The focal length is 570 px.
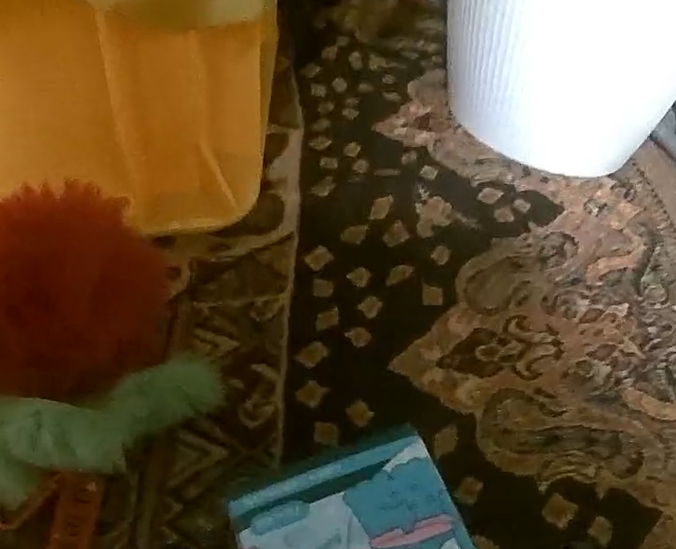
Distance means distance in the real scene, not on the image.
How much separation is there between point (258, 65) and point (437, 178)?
9.5 cm

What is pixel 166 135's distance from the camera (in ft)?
0.605

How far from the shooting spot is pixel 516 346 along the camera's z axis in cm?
19.1

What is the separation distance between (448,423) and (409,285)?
56 millimetres

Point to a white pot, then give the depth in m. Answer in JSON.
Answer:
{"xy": [581, 27], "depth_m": 0.203}

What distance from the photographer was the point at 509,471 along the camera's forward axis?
160mm

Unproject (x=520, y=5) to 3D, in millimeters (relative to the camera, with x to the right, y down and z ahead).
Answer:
(71, -114, 210)

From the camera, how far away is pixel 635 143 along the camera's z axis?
0.256 meters

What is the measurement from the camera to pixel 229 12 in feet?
0.539

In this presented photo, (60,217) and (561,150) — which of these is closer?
(60,217)

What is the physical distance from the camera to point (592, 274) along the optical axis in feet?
0.717

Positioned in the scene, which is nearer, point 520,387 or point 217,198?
point 520,387

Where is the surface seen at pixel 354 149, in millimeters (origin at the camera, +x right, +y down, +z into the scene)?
(7, -58, 261)

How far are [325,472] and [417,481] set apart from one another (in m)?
0.022

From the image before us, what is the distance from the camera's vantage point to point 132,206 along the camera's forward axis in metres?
0.201

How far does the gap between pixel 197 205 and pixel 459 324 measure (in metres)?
0.102

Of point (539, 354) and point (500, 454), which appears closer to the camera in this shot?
point (500, 454)

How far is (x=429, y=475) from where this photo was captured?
13.0 cm
